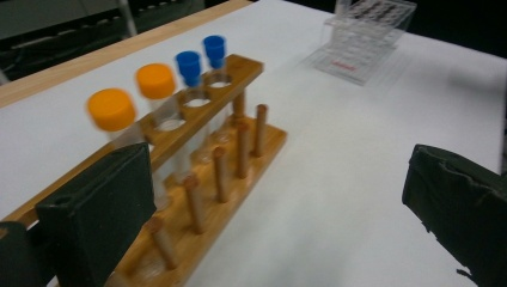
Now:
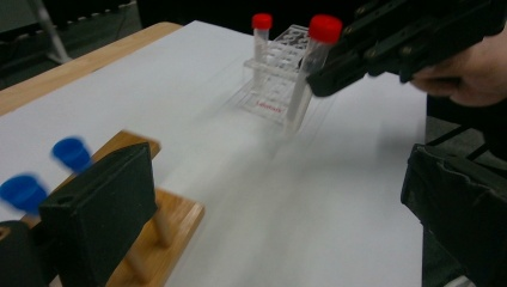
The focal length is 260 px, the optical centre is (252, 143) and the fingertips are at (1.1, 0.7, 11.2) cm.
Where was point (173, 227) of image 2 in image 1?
[264, 143]
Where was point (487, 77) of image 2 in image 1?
out of view
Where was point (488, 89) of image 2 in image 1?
out of view
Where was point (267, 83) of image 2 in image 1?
[344, 41]
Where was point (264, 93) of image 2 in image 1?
[340, 52]
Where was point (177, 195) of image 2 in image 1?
[266, 124]
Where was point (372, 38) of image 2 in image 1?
out of view
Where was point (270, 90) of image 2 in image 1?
[347, 49]
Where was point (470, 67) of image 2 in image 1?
out of view
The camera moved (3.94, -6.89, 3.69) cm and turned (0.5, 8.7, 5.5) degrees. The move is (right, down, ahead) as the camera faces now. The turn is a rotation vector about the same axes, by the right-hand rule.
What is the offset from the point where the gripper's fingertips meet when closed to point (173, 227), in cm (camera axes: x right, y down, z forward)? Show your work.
Match in image 1: (264, 143)
Lens distortion: small
With the camera's turn undone = (264, 143) rotated by (-0.5, -8.7, -5.5) degrees = (225, 146)
Disparity in y = 146 - 227 = -81 px
Pixels from centre = 146 - 143 = 3 px
Depth = (focal length × move down - pixels from centre × move ahead) / disparity = (260 × (-6.89) - 3 × 3.69) / (-81) = (-1791.4 - 11.07) / (-81) = -1802.47 / (-81) = 22.3 cm
Right of the camera = (x - centre x) × depth / focal length = (173 - 252) × 22.3 / 260 = -6.8 cm
Down from the camera = (y - centre y) × depth / focal length = (227 - 143) × 22.3 / 260 = 7.2 cm
Offset = (right, down, depth) - fingertips = (-6.8, 7.2, 22.3) - (1.1, 0.7, 11.2) = (-7.9, 6.5, 11.1) cm
Between the fingers? no
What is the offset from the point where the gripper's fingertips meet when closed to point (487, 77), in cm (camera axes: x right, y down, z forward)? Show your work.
Match in image 1: out of view, so can't triangulate
Estimated depth ≈ 19.2 cm
Right of the camera = (x - centre x) × depth / focal length = (487 - 252) × 19.2 / 260 = 17.4 cm
Down from the camera = (y - centre y) × depth / focal length = (77 - 143) × 19.2 / 260 = -4.9 cm
Offset = (right, down, depth) - fingertips = (17.4, -4.9, 19.2) - (1.1, 0.7, 11.2) = (16.3, -5.6, 8.0) cm
Between the fingers? no
